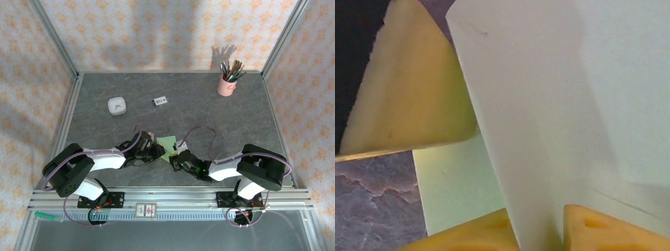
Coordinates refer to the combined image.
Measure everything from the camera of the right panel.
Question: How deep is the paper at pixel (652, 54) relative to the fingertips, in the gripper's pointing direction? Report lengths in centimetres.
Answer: 4.5cm forward.

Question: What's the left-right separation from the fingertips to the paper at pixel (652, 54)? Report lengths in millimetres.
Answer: It comes to 36mm right.

